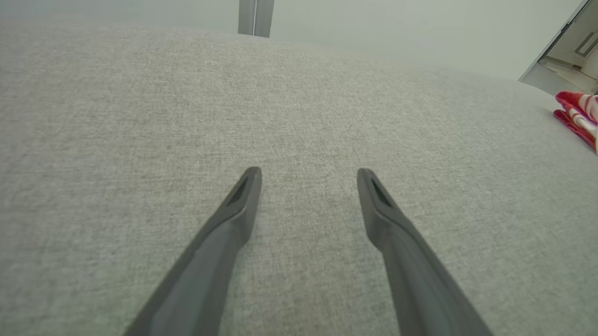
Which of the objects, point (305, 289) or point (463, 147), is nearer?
point (305, 289)

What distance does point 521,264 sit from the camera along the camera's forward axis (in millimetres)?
117

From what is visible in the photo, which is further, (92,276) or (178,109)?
(178,109)

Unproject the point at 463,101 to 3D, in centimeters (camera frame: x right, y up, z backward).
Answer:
(17.5, 7.2, -24.6)

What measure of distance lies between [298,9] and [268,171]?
0.548 m

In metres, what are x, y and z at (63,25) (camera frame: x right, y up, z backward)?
(-0.201, 0.122, -0.190)

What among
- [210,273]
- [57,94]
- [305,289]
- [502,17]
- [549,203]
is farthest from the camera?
[502,17]

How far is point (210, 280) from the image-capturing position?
6.4cm

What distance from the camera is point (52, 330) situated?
65 mm

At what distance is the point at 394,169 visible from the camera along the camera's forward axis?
142 mm

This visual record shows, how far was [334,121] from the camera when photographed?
0.163 meters

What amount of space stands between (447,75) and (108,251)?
37.7 centimetres

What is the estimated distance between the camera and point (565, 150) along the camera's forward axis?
225 mm

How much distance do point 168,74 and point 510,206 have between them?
0.784 ft

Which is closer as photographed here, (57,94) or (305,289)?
(305,289)

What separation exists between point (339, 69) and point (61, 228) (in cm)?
22.8

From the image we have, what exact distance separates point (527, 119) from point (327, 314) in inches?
12.74

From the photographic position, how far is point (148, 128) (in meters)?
0.122

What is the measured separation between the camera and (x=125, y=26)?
0.686ft

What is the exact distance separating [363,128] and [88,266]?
157 millimetres

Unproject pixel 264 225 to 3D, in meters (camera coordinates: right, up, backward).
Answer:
(-0.015, -0.024, -0.101)

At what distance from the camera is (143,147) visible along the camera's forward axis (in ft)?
0.373

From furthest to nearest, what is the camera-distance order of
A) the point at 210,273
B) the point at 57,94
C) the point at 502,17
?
the point at 502,17, the point at 57,94, the point at 210,273
